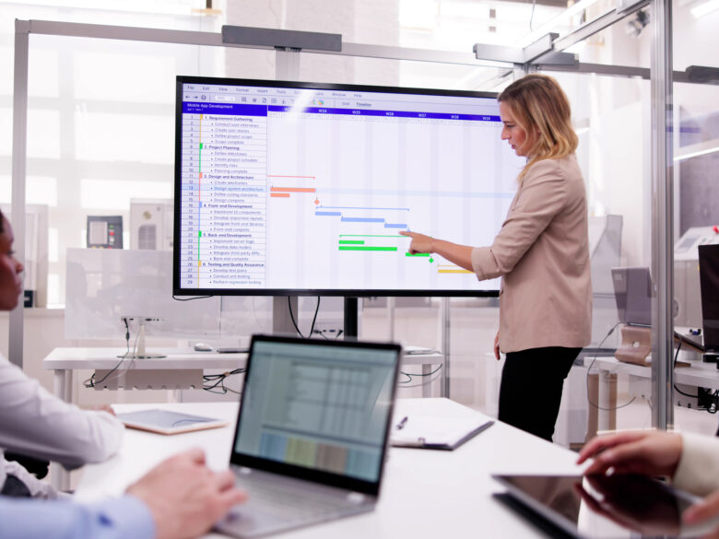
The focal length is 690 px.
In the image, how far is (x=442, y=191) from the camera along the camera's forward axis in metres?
2.84

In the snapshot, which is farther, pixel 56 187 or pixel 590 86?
pixel 56 187

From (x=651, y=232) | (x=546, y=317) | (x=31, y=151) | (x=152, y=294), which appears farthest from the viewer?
(x=31, y=151)

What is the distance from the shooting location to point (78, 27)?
279cm

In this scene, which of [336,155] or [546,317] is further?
[336,155]

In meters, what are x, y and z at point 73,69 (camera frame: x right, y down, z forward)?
(-1.81, -1.27, 4.37)

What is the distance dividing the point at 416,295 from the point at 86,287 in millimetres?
1389

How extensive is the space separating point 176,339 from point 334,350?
2.22 m

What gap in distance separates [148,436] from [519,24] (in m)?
6.01

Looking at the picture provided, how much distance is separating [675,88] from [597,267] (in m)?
1.04

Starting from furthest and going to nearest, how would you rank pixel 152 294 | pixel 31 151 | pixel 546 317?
pixel 31 151, pixel 152 294, pixel 546 317

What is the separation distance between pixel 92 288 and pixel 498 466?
223cm

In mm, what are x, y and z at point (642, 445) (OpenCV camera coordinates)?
(398, 247, 963)

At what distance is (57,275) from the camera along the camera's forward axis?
14.6 feet

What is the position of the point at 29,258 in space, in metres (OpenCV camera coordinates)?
(-1.79, -0.06, 3.75)

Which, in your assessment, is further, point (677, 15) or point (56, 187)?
point (56, 187)

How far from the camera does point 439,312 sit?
18.9 ft

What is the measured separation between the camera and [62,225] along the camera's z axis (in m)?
5.03

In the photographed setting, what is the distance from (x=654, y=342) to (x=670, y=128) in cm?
76

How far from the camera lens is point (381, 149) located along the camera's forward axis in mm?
2794

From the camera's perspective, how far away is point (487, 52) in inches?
126

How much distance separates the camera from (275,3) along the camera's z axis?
4.22 metres

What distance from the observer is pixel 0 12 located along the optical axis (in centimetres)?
535
